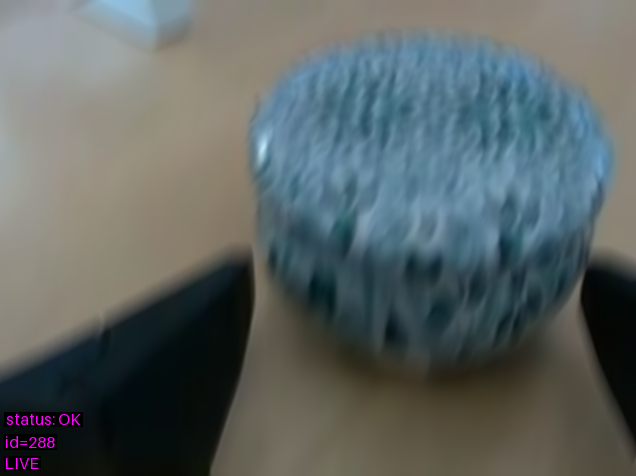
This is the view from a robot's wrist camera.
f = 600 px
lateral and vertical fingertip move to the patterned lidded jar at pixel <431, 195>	0.0 inches to the right and 0.9 inches up
